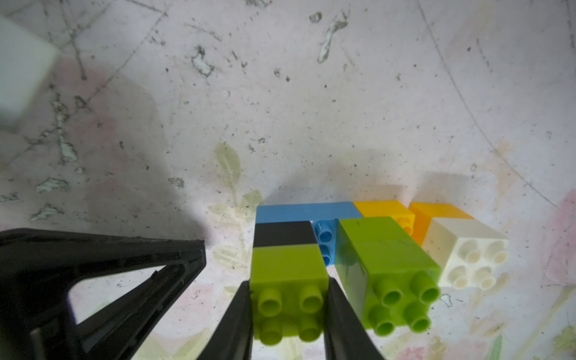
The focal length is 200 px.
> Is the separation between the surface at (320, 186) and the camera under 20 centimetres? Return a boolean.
True
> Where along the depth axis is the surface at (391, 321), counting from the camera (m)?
Approx. 0.086 metres
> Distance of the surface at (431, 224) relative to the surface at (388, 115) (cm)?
Approx. 6.7 centimetres
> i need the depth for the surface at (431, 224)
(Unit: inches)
Approx. 4.8 inches
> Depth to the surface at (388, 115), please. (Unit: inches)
Approx. 4.7 inches
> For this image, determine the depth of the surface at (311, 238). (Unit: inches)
Approx. 4.0 inches
